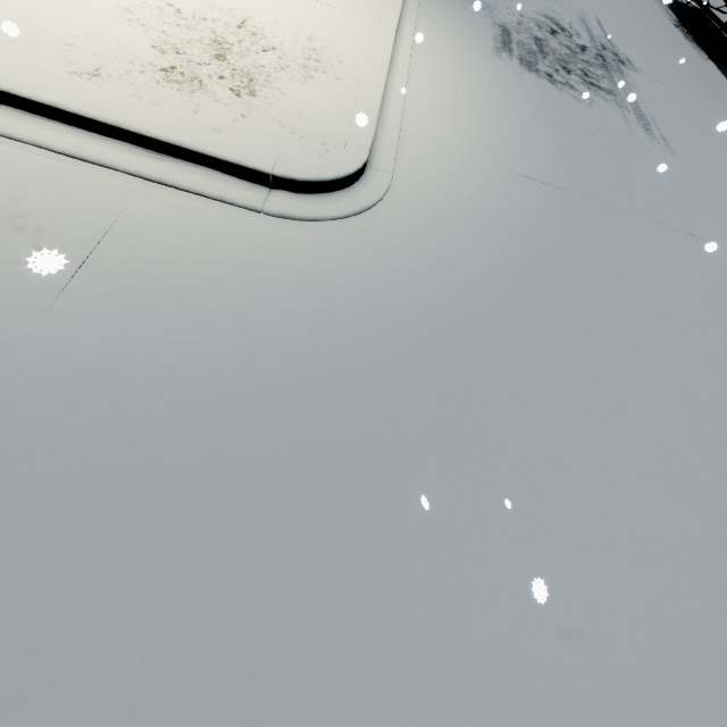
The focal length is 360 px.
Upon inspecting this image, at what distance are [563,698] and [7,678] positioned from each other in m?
3.59

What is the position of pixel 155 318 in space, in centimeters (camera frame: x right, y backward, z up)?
(-188, -328, 40)

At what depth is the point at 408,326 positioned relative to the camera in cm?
397

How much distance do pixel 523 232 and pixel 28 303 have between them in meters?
5.85

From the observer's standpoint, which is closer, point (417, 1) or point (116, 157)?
point (116, 157)

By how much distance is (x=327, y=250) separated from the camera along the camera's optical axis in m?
4.21

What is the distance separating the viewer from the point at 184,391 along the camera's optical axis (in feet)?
9.94

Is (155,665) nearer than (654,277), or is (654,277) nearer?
(155,665)

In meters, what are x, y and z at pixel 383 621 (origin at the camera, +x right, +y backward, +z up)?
(0.14, -2.61, -1.86)

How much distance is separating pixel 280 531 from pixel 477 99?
27.5 ft

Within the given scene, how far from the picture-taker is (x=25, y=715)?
78.5 inches

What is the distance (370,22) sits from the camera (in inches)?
277

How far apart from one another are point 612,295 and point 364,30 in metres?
6.53

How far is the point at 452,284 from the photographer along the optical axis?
446 cm

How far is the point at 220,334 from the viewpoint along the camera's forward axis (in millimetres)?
3359

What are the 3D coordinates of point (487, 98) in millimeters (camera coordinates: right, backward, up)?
(2510, -7336, 5353)

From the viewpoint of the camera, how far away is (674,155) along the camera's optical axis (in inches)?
331

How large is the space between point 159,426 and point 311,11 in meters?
7.81

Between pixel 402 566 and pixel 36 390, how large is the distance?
3105 millimetres

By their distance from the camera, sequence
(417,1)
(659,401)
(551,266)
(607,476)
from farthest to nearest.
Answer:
1. (417,1)
2. (551,266)
3. (659,401)
4. (607,476)

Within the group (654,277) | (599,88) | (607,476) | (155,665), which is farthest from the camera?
(599,88)

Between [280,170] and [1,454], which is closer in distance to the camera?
[1,454]

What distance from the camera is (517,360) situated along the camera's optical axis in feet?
13.5
